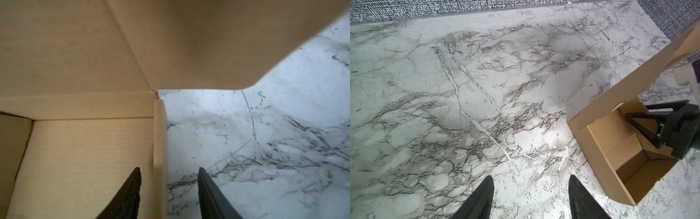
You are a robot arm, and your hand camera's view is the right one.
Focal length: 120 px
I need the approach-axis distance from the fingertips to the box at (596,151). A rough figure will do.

0.10 m

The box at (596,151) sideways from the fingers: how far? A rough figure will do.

Right: 0.12 m

